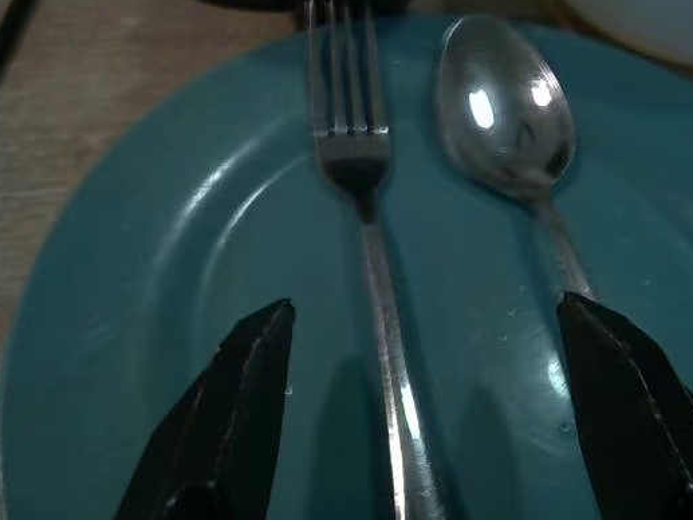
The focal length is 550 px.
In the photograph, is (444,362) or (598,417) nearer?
(598,417)

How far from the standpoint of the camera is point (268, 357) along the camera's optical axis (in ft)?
0.298

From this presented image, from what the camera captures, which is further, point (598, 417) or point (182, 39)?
point (182, 39)

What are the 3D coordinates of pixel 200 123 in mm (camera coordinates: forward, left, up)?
(159, 42, 39)

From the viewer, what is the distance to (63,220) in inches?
5.44

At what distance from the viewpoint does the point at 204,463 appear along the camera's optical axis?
0.068 metres

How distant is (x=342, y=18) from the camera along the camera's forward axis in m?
0.176

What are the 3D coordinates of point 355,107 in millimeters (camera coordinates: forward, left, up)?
(163, -3, 46)

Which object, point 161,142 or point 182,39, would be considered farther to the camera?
point 182,39

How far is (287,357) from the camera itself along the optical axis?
0.102m

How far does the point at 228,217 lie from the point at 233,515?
0.095 metres

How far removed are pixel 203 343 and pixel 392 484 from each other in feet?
0.182

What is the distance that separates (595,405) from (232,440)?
58 mm

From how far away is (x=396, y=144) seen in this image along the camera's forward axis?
0.167m

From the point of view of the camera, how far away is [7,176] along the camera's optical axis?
0.558 feet

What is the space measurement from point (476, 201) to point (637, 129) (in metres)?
0.058

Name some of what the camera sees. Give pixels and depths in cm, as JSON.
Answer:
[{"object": "spoon", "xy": [507, 121], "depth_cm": 15.3}, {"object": "fork", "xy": [367, 215], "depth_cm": 15.2}]

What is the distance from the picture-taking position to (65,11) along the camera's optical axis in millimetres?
214
